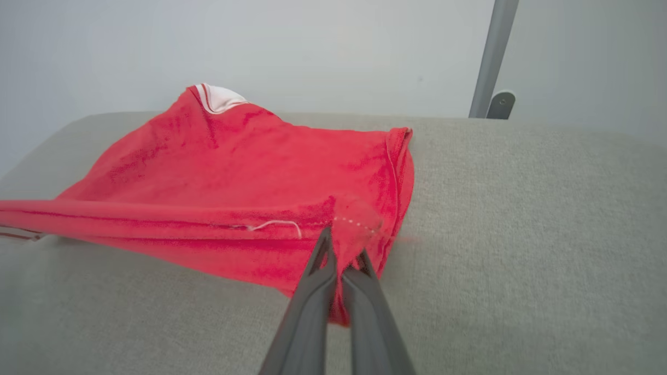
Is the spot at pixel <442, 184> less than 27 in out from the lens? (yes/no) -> yes
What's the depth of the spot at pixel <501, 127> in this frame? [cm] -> approximately 34.2 cm
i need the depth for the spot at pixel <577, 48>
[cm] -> approximately 47.3 cm
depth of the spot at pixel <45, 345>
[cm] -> approximately 25.4 cm
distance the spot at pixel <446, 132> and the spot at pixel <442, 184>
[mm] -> approximately 97 mm
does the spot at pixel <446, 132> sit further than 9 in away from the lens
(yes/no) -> yes
